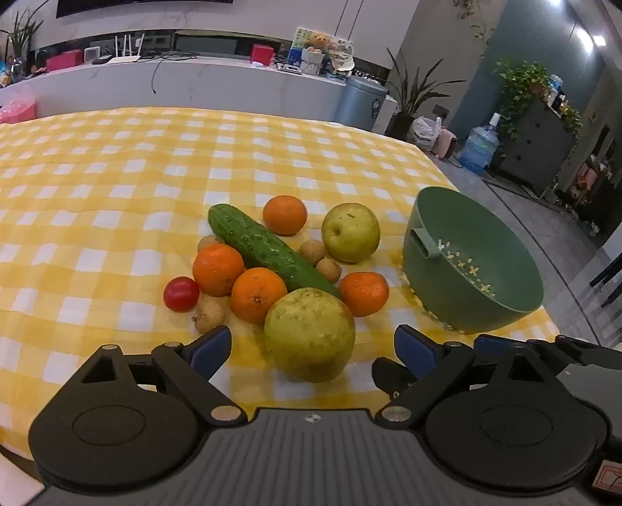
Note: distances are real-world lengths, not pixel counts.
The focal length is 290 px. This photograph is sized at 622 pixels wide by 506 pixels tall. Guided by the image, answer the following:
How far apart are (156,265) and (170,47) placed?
72.23 inches

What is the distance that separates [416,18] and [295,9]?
0.852 meters

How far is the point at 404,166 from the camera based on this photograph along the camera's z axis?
0.565 m

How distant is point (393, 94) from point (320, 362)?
7.238 ft

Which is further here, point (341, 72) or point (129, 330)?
point (341, 72)

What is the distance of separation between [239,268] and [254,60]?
5.678 feet

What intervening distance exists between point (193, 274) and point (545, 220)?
3245 mm

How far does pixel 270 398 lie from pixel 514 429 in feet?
0.571

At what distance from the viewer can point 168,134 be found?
1.302 feet

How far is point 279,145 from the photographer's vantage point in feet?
1.509

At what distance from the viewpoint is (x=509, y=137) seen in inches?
79.74

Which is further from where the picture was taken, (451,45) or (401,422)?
(451,45)

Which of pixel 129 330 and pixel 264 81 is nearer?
pixel 129 330

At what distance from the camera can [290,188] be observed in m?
0.377

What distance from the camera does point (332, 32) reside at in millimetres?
1454

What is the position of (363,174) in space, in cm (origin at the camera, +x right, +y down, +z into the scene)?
(8.5, -14.4, 47.2)

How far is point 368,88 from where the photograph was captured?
1373mm

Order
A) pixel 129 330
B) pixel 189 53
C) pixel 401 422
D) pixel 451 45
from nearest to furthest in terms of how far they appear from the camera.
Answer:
1. pixel 401 422
2. pixel 129 330
3. pixel 189 53
4. pixel 451 45

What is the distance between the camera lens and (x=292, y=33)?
1419 mm

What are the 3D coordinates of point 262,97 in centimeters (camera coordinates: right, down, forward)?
(-29.0, -93.8, 148.5)

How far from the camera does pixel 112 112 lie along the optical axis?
41.4 centimetres

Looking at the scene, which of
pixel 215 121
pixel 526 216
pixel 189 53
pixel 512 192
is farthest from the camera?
pixel 512 192

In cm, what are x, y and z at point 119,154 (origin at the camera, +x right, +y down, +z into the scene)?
(-27.7, -15.0, 32.9)
